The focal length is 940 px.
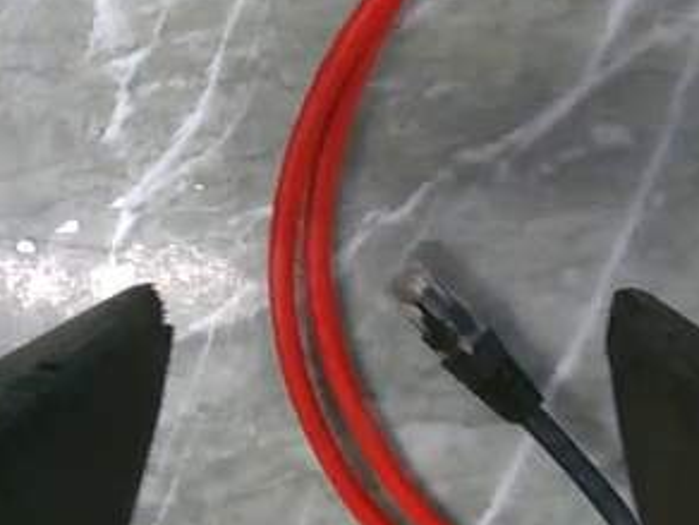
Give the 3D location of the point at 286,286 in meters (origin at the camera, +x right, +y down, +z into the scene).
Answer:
(-0.014, 0.005, 0.208)

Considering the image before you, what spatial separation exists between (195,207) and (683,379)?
0.13m

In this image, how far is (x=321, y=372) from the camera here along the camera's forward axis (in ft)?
0.73

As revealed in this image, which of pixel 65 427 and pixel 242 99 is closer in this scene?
pixel 65 427

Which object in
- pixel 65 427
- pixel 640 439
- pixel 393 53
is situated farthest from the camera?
pixel 393 53

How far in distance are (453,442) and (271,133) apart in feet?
0.28

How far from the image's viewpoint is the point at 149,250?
0.706 feet

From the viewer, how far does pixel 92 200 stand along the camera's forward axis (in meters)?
0.21

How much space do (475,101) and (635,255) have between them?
52mm

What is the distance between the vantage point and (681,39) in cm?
19.5

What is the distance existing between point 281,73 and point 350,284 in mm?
50

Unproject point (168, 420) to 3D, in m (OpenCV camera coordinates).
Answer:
(-0.043, 0.037, 0.230)

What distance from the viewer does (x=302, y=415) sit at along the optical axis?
0.22 m

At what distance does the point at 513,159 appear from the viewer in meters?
0.20

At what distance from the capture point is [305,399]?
0.710 ft

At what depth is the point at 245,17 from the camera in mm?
196

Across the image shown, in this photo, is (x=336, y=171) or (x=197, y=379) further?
(x=197, y=379)

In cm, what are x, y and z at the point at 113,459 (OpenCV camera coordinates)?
(-3.1, 2.6, 12.9)

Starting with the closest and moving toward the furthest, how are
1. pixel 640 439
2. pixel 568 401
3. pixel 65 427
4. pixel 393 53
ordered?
pixel 65 427, pixel 640 439, pixel 393 53, pixel 568 401

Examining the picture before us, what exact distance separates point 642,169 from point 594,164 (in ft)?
0.04

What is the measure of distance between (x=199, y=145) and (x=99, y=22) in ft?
0.11

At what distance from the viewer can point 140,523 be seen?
24.0 cm

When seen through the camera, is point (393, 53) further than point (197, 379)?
No
